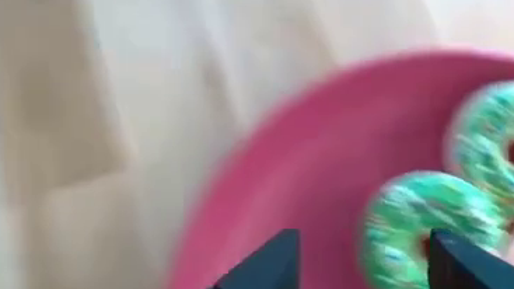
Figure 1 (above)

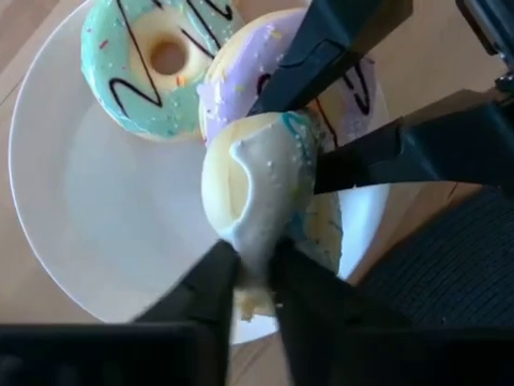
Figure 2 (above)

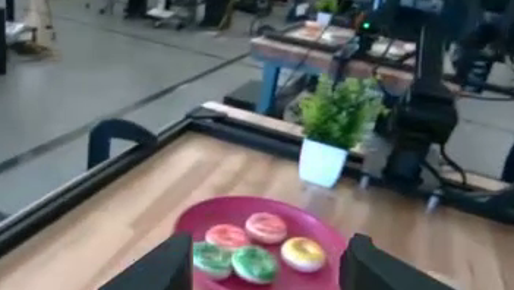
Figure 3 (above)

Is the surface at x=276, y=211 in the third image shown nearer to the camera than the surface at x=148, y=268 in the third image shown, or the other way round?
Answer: It's the surface at x=148, y=268 in the third image shown.
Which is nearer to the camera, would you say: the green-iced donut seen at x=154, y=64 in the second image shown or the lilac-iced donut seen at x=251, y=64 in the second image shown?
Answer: The lilac-iced donut.
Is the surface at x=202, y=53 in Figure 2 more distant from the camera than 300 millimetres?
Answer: No.
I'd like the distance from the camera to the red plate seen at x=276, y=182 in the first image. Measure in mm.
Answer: Approximately 165 millimetres.
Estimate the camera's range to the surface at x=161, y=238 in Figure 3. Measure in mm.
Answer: Depth: 528 millimetres.
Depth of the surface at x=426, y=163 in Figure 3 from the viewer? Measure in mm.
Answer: It's 760 millimetres away.
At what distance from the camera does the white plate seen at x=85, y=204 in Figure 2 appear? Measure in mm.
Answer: That's 178 millimetres.
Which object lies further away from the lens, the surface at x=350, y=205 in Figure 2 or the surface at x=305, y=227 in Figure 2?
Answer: It's the surface at x=350, y=205 in Figure 2.
